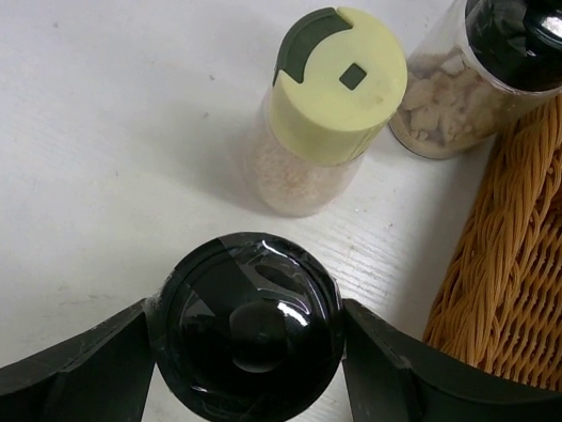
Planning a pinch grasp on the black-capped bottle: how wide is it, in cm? roughly 6.1 cm
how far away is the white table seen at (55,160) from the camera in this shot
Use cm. The camera is 23.9 cm from the white table.
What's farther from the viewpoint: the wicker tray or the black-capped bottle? That would be the wicker tray.
